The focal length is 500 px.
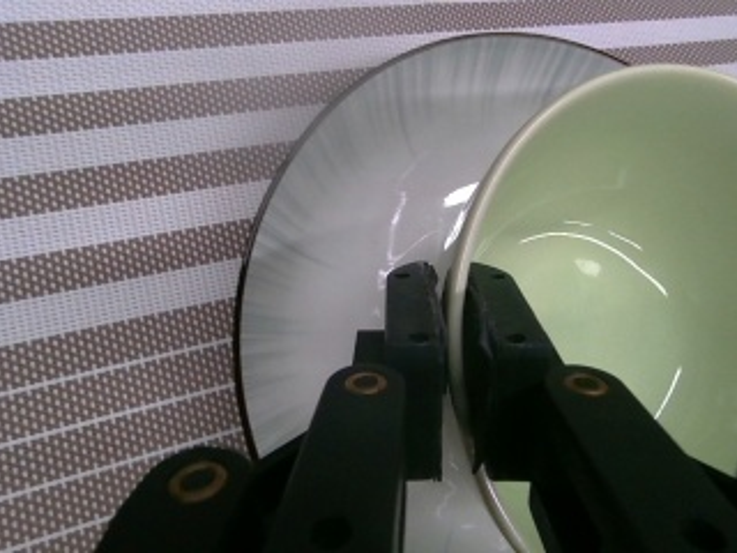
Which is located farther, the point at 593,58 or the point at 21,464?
the point at 593,58

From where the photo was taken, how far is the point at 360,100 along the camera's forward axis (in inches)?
5.45

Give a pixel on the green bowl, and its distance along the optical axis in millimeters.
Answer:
(689, 277), 167 millimeters

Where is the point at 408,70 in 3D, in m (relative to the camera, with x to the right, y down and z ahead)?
(0.012, -0.059, 0.142)

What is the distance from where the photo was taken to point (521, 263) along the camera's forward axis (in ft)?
0.551

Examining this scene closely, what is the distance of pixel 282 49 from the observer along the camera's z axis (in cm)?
16.6

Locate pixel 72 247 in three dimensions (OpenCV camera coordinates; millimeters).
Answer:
(-82, -8, 143)

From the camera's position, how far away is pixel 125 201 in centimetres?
14.8

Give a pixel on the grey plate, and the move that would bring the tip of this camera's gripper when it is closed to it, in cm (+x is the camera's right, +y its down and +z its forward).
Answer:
(358, 208), offset (-2.0, -2.7, 4.0)

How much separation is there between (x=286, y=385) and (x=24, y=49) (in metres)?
0.123

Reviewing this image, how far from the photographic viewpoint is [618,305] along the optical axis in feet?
0.567

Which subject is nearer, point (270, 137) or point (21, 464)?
point (21, 464)

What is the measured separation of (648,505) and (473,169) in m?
0.134

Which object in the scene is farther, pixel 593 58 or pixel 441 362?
pixel 593 58

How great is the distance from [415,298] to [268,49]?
0.113m

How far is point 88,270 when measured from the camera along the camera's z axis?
143mm

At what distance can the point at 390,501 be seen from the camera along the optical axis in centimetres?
5.2

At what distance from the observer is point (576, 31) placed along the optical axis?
19.4cm

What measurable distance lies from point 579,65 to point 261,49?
0.103 m
